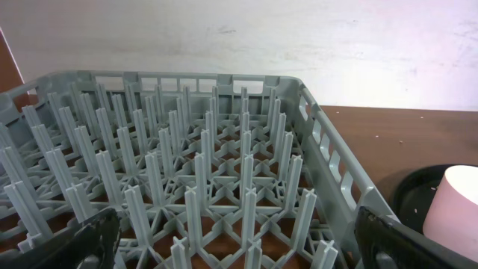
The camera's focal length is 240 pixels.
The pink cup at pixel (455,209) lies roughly 10.2 in from the fingertips.
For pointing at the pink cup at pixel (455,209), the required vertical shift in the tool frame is down.
